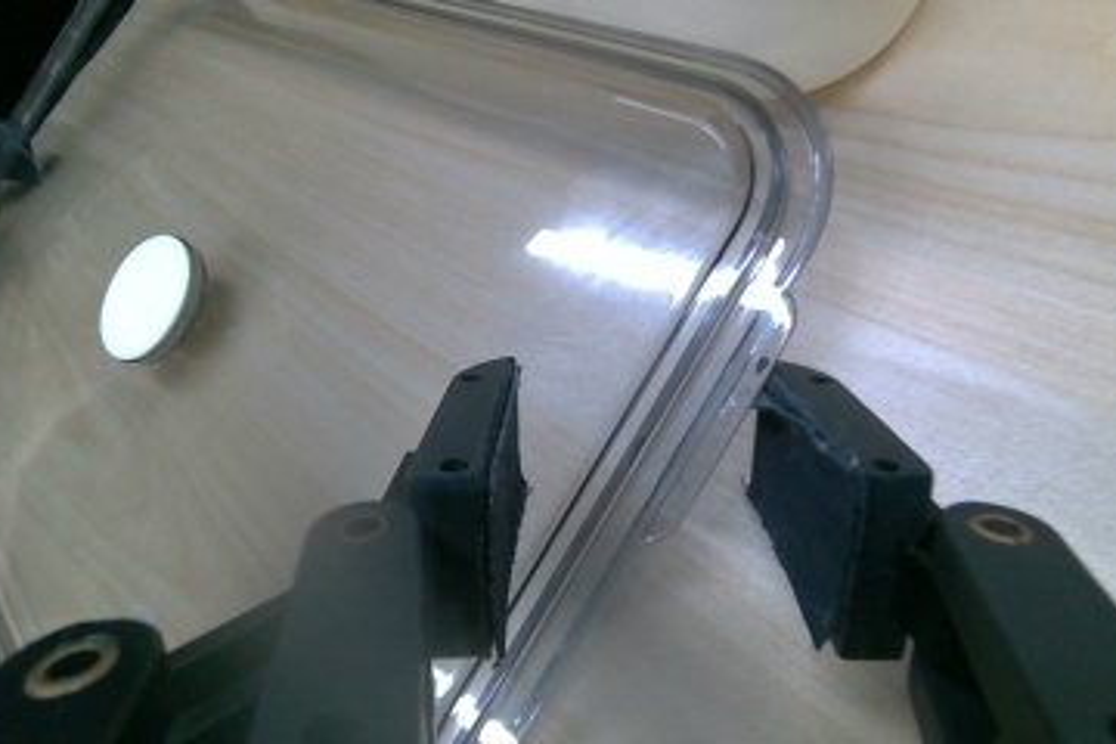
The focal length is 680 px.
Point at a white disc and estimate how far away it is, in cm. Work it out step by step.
Position in the image: (153, 296)
Edges: (123, 358), (180, 244)
Size in the image = sqrt((180 - 123)**2 + (358 - 244)**2) = 127 px
True size ~ 3.5 cm
Distance = focal length * true size / size in the image = 680 * 3.5 / 127 = 18.7 cm
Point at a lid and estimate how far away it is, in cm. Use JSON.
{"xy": [463, 184], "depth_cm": 16.3}
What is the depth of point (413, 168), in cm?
17.3
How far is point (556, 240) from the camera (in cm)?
14.5
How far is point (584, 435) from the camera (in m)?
0.125
